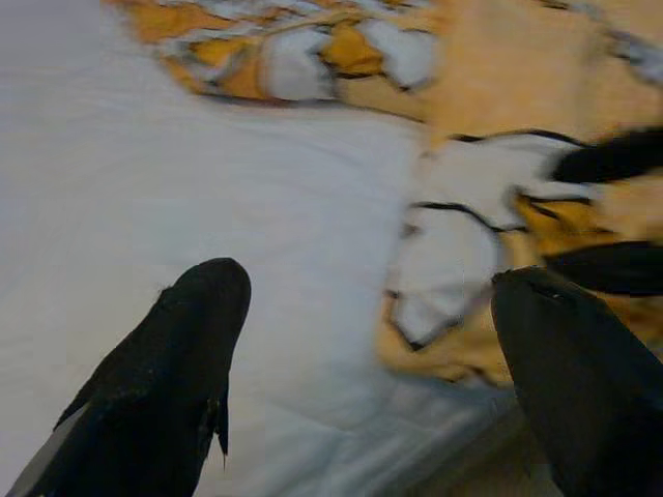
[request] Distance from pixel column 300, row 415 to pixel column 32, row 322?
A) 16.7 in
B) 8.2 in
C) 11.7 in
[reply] B) 8.2 in
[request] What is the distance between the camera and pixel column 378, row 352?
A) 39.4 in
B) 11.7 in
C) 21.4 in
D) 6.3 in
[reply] B) 11.7 in
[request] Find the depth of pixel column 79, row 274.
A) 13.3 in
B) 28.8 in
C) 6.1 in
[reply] A) 13.3 in
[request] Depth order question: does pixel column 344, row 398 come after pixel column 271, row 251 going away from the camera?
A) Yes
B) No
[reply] B) No
